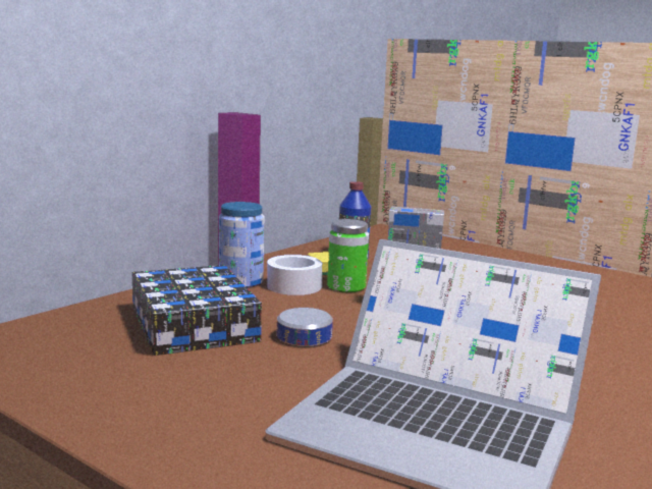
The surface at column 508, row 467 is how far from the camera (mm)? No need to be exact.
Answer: I'd say 687 mm.
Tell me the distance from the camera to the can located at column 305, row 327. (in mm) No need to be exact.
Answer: Approximately 993 mm.
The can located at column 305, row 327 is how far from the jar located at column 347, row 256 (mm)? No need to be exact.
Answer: I'd say 272 mm.
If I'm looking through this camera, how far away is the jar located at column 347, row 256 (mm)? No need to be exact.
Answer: 1236 mm or so.
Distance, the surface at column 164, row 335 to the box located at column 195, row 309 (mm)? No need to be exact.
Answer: Around 55 mm.
